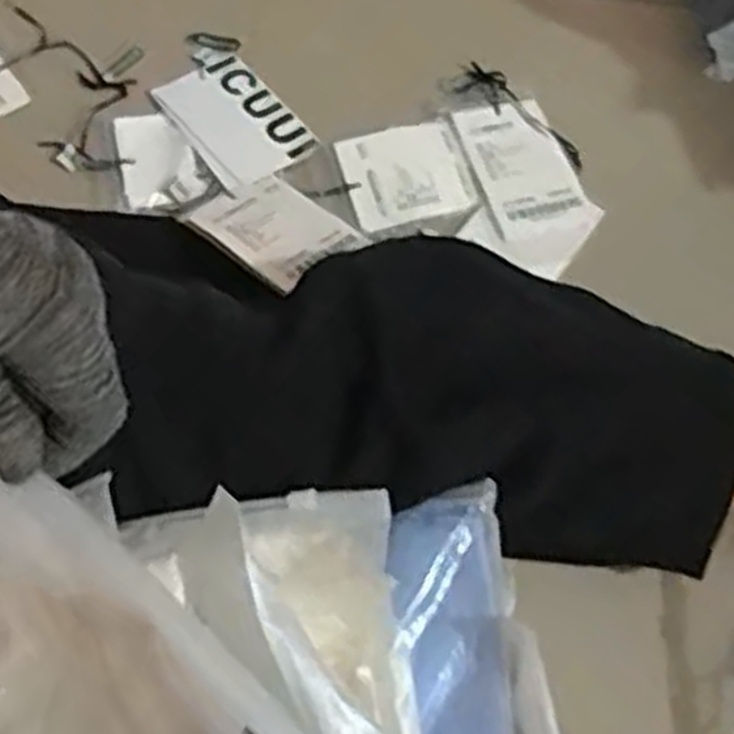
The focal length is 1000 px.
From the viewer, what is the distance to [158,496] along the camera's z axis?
0.473 metres

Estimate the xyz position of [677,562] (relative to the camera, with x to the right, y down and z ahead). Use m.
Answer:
(0.156, 0.095, 0.533)

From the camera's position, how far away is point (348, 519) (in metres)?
0.439

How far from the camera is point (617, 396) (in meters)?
0.486

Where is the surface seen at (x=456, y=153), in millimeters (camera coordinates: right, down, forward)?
(59, -143, 655)

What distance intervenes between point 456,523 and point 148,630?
0.166 meters

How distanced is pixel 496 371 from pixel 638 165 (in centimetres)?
26.0

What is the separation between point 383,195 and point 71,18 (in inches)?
10.21

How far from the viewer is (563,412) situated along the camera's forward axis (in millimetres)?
474

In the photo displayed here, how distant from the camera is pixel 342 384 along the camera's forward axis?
479mm

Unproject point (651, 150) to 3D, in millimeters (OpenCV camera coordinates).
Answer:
(195, -150, 679)

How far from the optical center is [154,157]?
0.630 metres

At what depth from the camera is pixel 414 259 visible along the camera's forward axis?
55.2cm

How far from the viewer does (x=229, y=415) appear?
0.481 m

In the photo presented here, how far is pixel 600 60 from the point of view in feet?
2.314

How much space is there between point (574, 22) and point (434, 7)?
10.4 cm

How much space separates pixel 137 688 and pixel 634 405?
9.88 inches
